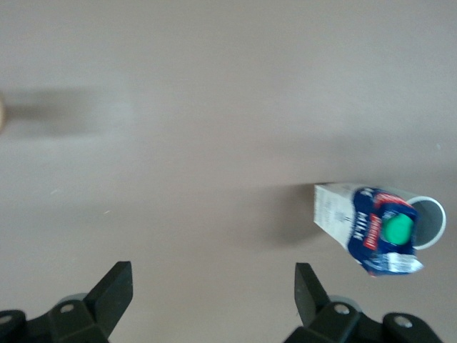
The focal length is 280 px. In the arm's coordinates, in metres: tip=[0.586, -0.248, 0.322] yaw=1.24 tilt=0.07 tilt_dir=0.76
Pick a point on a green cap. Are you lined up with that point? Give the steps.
Green cap: pixel (397, 229)
Going straight down, the gripper lands at: (213, 187)
Error right in the image ≈ 0.218 m
Error up in the image ≈ -0.026 m
Image right, in the arm's axes = (cos(yaw), sin(yaw)) = (cos(1.24), sin(1.24)) = (0.325, 0.946)
Image up, in the arm's axes = (-sin(yaw), cos(yaw)) = (-0.946, 0.325)
Move = error right × image right + error up × image up = 0.218 × (0.325, 0.946) + (-0.026) × (-0.946, 0.325) = (0.095, 0.198) m
New position = tip + move = (0.586, -0.248) + (0.095, 0.198) = (0.681, -0.050) m
Length of the move = √(0.095² + 0.198²) = 0.220 m
Lined up (within 0.02 m)? 0.220 ≥ 0.02, so no
